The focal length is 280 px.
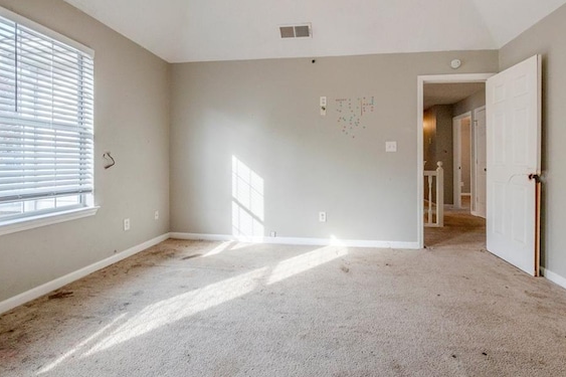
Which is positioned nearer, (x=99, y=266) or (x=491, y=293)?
(x=491, y=293)

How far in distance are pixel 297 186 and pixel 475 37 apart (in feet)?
8.59

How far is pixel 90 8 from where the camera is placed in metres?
2.53

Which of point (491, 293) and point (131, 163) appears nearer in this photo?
point (491, 293)

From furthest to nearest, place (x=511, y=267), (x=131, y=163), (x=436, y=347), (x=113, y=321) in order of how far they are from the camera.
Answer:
(x=131, y=163), (x=511, y=267), (x=113, y=321), (x=436, y=347)

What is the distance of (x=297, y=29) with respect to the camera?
309 centimetres

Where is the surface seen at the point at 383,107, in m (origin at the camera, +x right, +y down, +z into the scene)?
(1.22, -0.99, 3.28)

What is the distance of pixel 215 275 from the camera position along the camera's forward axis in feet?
8.46

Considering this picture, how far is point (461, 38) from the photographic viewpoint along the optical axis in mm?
2975

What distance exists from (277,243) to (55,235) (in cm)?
218

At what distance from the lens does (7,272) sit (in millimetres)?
2035

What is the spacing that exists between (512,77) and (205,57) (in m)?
3.46

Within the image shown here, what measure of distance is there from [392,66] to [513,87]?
4.05 ft

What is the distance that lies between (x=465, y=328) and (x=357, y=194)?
6.27 feet

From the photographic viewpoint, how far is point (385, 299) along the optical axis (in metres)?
2.07

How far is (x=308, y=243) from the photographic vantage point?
354cm

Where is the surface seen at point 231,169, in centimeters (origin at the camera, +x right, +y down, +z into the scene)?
(-66, -26, 368)

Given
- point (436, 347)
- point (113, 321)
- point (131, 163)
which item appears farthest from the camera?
point (131, 163)

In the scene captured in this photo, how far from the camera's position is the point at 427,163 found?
23.2ft

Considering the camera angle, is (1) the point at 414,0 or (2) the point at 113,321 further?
(1) the point at 414,0

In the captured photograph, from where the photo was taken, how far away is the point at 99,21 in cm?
268

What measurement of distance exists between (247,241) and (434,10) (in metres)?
3.37

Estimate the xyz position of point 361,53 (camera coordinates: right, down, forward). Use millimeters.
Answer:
(950, -1626, 3274)
